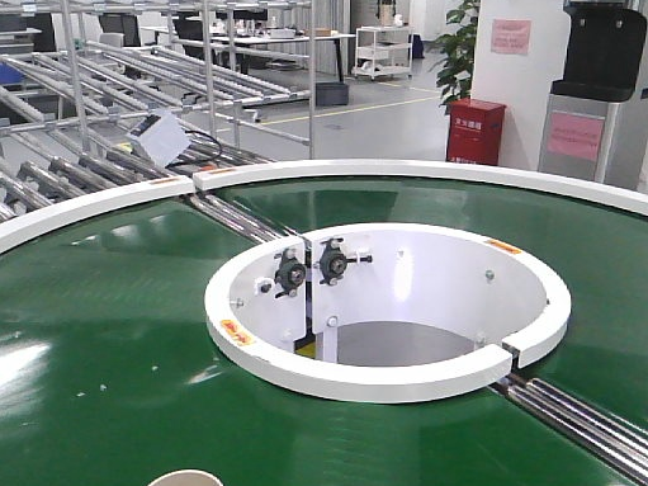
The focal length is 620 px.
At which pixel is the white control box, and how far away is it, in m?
(161, 141), 2.078 m
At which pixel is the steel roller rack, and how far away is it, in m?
(70, 94), 2.380 m
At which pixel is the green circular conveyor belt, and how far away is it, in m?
(62, 376), 0.936 m
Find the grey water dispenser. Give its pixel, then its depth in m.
(599, 123), 3.284 m
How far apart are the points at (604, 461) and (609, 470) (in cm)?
2.5
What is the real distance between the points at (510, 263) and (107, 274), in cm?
79.6
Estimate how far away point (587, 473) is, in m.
0.74
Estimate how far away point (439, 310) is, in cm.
139.0
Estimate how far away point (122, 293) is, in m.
1.17
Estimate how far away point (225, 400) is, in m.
0.87
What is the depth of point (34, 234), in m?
1.38
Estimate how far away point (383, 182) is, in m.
1.86
